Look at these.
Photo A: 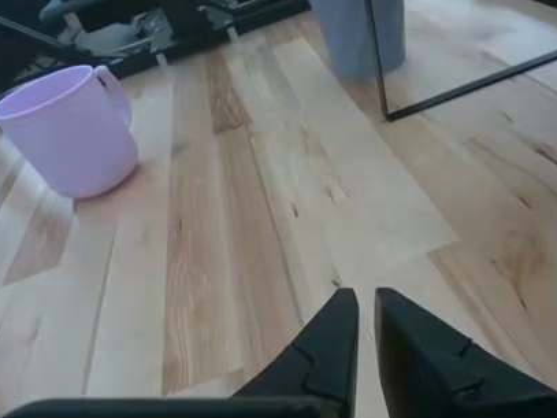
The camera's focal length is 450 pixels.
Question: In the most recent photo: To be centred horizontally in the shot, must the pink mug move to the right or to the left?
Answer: right

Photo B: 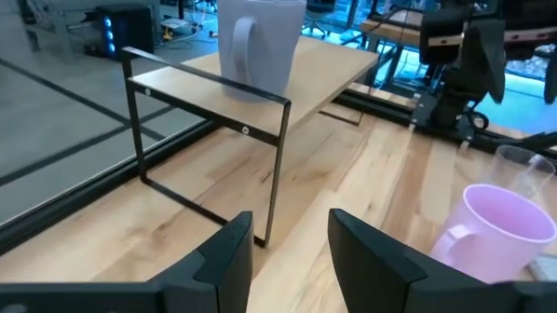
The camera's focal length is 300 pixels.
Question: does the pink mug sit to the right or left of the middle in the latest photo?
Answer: right

